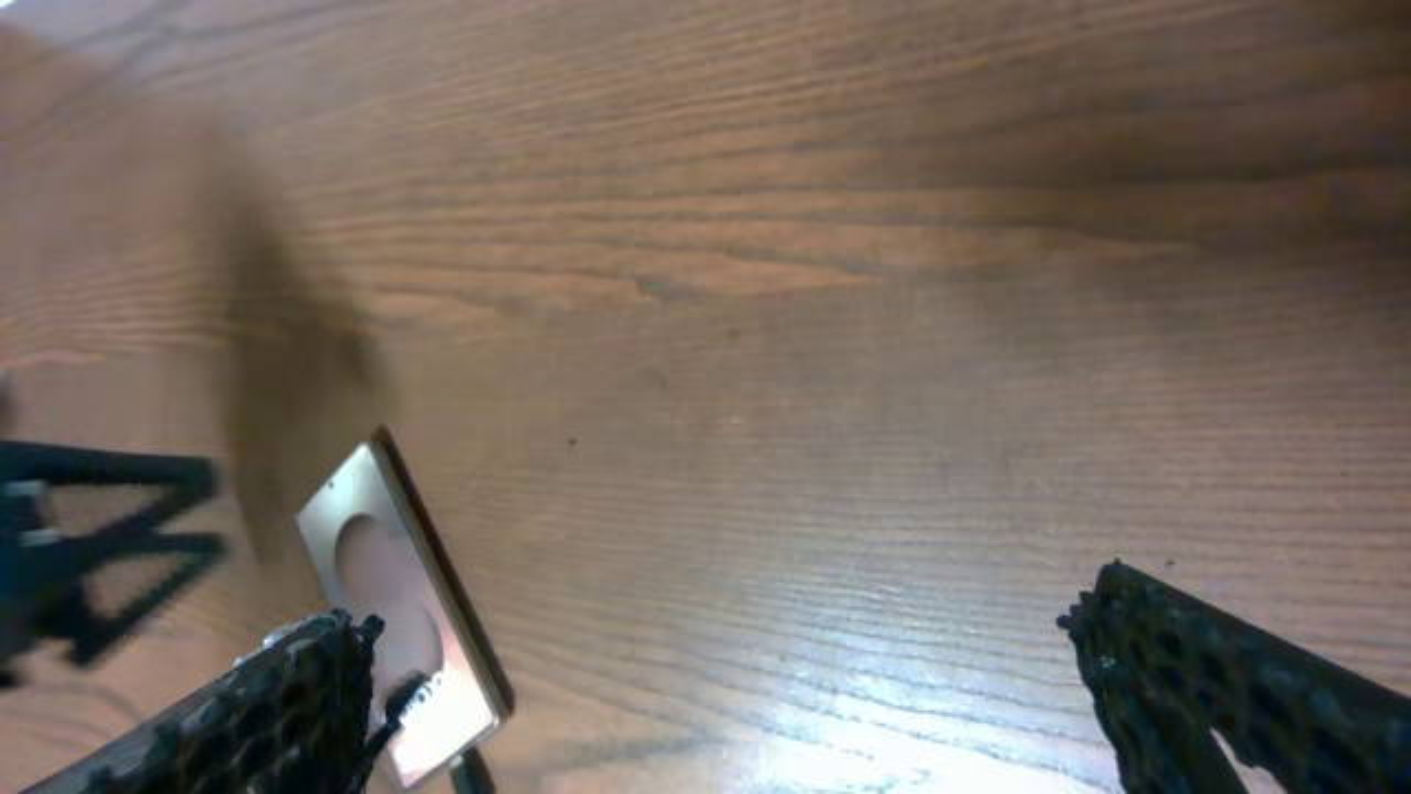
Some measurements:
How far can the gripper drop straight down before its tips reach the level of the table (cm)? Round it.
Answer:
The drop is 18 centimeters.
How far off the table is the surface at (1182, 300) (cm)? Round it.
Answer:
It's 0 centimeters up.
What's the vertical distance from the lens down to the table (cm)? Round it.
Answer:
The camera is at 27 centimeters.
